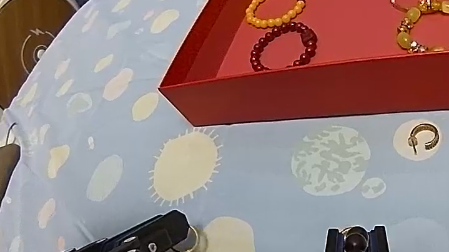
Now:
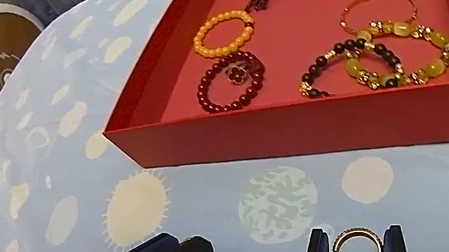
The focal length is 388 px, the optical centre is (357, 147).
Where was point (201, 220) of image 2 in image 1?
[252, 174]
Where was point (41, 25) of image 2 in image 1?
[76, 3]
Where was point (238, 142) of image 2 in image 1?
[295, 100]
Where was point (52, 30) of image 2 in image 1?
[93, 4]
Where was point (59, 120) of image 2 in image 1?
[103, 86]
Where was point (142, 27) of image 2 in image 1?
[190, 1]
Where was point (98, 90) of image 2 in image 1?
[145, 57]
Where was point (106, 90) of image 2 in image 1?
[154, 57]
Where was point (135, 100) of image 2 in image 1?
[190, 62]
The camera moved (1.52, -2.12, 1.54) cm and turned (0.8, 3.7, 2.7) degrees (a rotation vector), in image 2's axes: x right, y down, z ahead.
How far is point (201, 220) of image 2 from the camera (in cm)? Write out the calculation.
In image 1: (252, 174)
Lens distortion: too large to triangulate
Depth ≈ 22.8 cm
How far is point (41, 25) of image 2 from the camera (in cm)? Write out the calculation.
In image 1: (76, 3)
Lens distortion: too large to triangulate
Depth ≈ 96.1 cm
